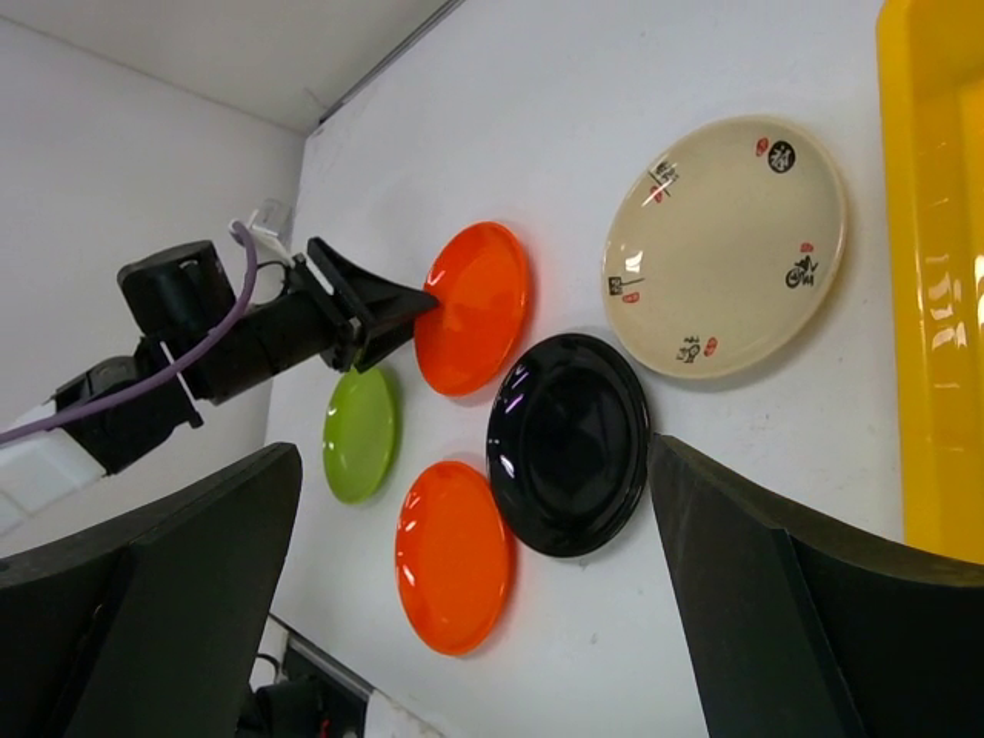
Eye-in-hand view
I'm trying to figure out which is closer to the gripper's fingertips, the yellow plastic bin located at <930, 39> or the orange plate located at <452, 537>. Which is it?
The yellow plastic bin
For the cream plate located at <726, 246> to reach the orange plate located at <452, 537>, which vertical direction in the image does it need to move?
Down
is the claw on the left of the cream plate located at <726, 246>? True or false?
True
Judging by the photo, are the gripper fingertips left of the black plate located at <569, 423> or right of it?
Left
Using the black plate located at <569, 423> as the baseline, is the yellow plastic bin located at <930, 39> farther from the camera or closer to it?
Closer
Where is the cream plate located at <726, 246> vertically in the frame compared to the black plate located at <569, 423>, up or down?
Up
